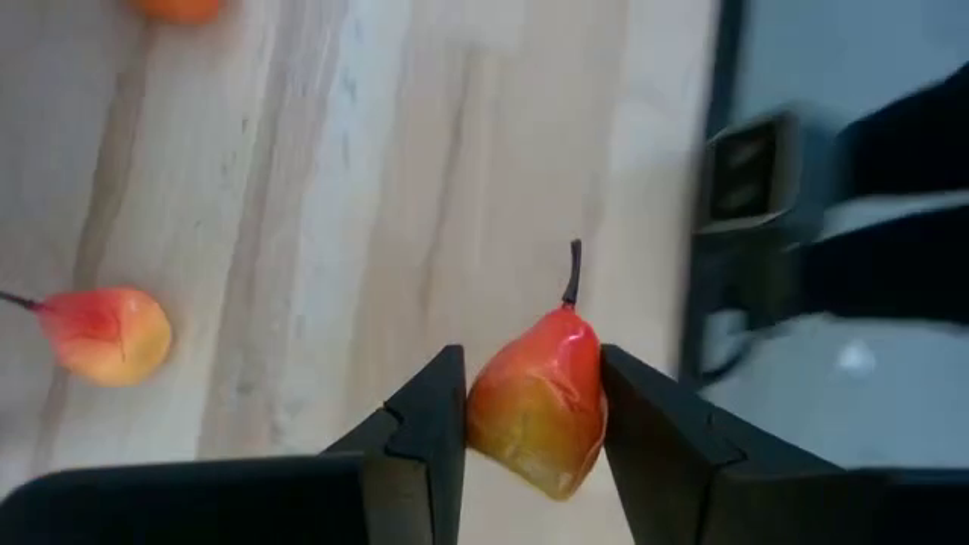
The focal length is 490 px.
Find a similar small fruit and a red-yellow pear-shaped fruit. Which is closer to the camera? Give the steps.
Similar small fruit: pixel (105, 333), depth ≈ 14.0 cm
Red-yellow pear-shaped fruit: pixel (533, 401), depth ≈ 8.9 cm
Depths: 8.9 < 14.0
Answer: red-yellow pear-shaped fruit
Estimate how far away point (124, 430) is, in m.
0.160
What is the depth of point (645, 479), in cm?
8.1
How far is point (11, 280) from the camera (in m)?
0.155
